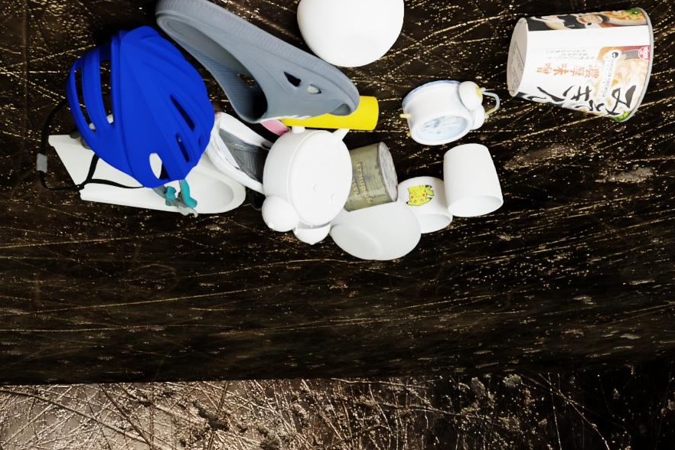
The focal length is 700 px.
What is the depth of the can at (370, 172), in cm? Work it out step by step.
Opposite edges: (371, 144), (371, 206)
Actual size ≈ 9.1 cm
Size in pixels = 206 − 144 = 62 px
Distance = focal length × actual size / size in pixels = 700 × 9.1 / 62 = 102.7 cm
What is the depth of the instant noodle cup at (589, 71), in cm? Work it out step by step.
Opposite edges: (507, 62), (652, 62)
Actual size ≈ 16.0 cm
Size in pixels = 652 − 507 = 145 px
Distance = focal length × actual size / size in pixels = 700 × 16.0 / 145 = 77.2 cm
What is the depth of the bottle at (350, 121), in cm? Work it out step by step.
Opposite edges: (279, 119), (377, 119)
Actual size ≈ 12.5 cm
Size in pixels = 377 − 279 = 98 px
Distance = focal length × actual size / size in pixels = 700 × 12.5 / 98 = 89.3 cm
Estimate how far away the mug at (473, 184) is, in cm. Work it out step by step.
Opposite edges: (472, 143), (472, 216)
Actual size ≈ 11.3 cm
Size in pixels = 216 − 143 = 73 px
Distance = focal length × actual size / size in pixels = 700 × 11.3 / 73 = 108.4 cm
